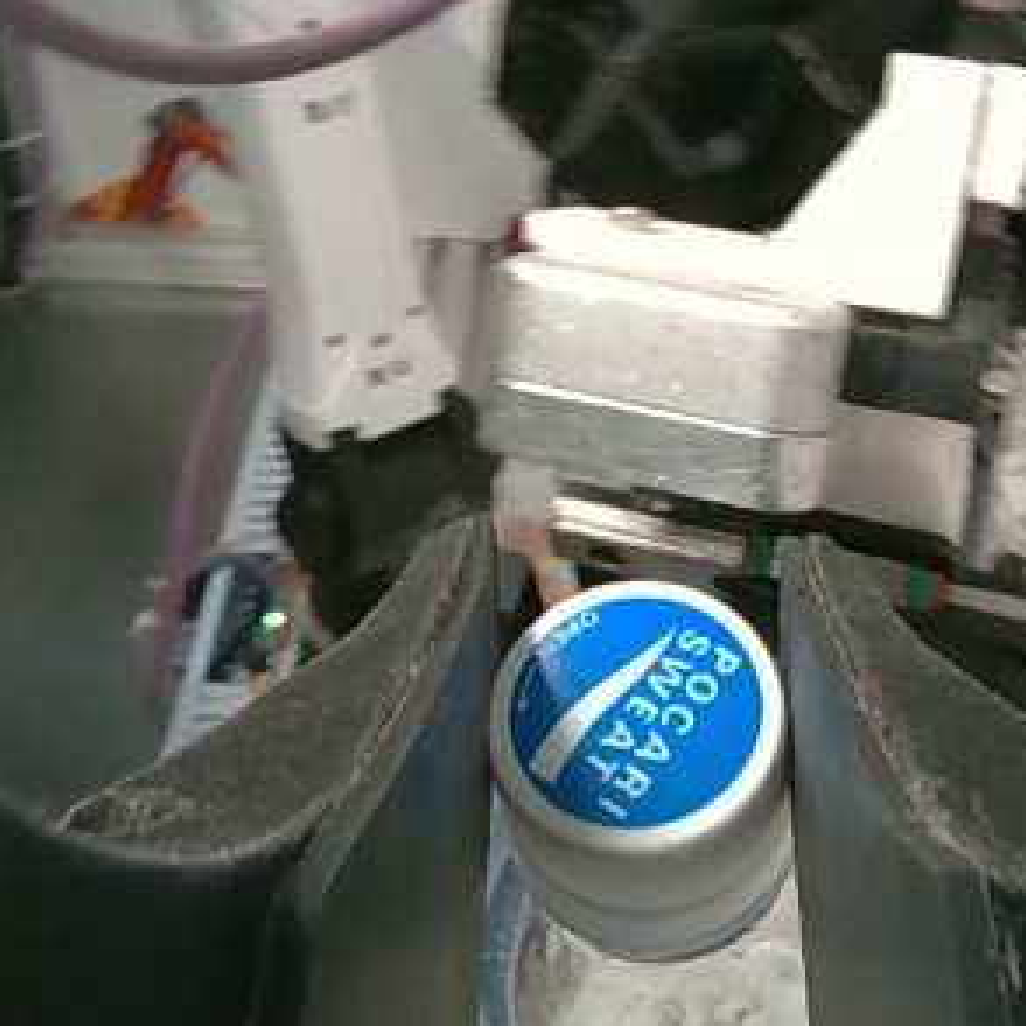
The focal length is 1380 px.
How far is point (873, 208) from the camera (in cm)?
15.8
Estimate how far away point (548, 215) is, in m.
0.178
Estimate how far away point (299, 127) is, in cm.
48.8
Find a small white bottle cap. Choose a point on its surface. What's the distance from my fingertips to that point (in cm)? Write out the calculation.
Where the fingertips would meet: at (649, 561), depth ≈ 14.9 cm
Small white bottle cap: at (639, 723), depth ≈ 13.0 cm
Forward = object depth - fingertip depth = 13.0 - 14.9 = -1.9 cm
Right of the fingertips ≈ -0.1 cm
Down from the fingertips ≈ 1.3 cm
Total distance = √(forward² + right² + down²) = √((-1.9)² + (-0.1)² + 1.3²) = 2.3 cm
